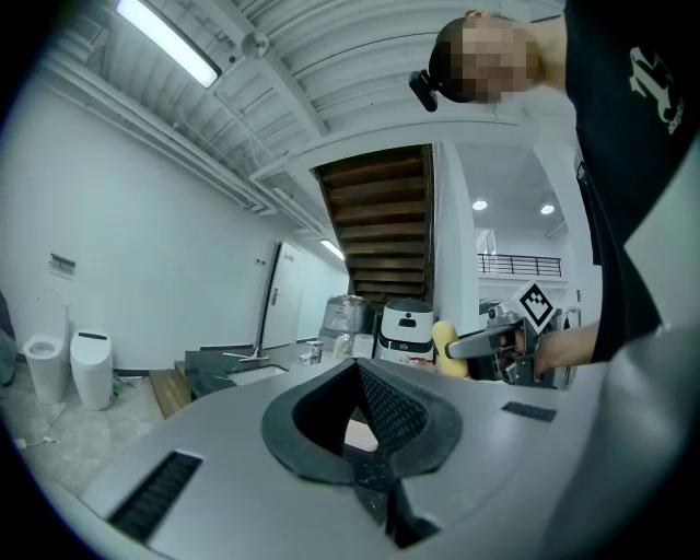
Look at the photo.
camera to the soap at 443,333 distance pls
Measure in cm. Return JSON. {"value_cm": 21.3}
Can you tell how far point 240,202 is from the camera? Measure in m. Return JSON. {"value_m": 2.074}
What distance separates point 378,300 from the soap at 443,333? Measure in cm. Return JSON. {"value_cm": 270.7}
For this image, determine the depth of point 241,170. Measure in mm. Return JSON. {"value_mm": 1838}
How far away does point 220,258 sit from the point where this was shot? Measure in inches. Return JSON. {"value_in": 77.7}
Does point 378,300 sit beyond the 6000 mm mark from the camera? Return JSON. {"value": false}
